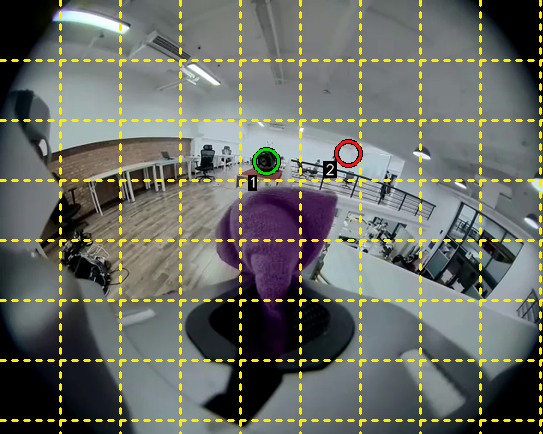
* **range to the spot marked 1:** 2.43 meters
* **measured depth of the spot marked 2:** 7.17 meters
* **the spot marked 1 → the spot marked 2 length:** 7.47 meters
